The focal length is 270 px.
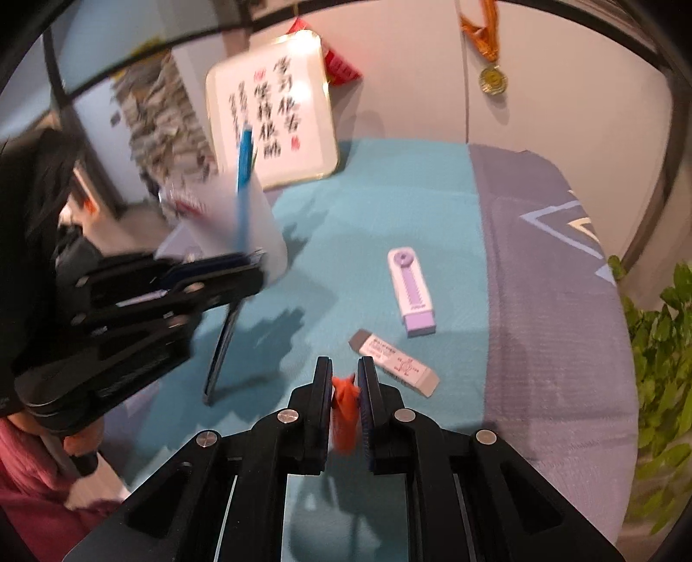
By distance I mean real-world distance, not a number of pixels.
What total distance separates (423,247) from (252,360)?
17.6cm

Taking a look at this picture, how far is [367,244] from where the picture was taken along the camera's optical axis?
25.0cm

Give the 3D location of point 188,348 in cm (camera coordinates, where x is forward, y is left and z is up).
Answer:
(9.4, 6.3, -2.2)

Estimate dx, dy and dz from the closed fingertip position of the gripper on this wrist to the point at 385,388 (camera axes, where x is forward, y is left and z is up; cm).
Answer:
(-3.2, -1.5, 0.1)

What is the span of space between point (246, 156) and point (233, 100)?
0.253m

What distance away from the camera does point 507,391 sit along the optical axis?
0.142m

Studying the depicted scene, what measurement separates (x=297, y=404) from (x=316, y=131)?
13.91 inches

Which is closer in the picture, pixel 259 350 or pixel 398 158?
pixel 259 350

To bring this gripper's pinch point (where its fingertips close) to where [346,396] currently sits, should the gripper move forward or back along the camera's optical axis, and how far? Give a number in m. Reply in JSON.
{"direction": "back", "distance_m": 0.018}

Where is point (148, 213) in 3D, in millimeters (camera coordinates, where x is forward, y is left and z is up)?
(1871, 1789, 745)

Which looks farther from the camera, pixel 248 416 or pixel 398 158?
pixel 398 158

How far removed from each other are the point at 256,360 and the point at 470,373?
0.155m

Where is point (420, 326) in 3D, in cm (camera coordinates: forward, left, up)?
(17.4, -5.2, -2.1)

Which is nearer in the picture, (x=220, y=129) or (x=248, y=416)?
(x=248, y=416)

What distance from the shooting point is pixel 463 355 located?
0.544ft

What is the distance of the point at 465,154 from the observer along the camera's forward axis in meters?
0.340

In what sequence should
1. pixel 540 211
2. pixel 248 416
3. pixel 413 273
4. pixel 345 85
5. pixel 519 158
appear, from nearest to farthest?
pixel 248 416 < pixel 413 273 < pixel 540 211 < pixel 519 158 < pixel 345 85

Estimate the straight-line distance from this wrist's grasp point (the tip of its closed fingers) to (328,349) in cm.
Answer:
6.1

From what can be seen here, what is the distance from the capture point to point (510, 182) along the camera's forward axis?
278 mm

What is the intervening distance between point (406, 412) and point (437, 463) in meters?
0.024

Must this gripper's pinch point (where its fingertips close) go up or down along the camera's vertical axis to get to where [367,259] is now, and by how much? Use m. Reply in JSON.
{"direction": "up", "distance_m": 0.069}

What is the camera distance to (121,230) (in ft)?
6.342

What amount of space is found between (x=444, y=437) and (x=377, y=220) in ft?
0.770

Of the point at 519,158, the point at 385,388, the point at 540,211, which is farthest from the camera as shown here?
the point at 519,158

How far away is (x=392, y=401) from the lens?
0.089 metres

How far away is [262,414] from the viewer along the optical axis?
165mm

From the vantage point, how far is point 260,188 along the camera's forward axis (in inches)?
7.88
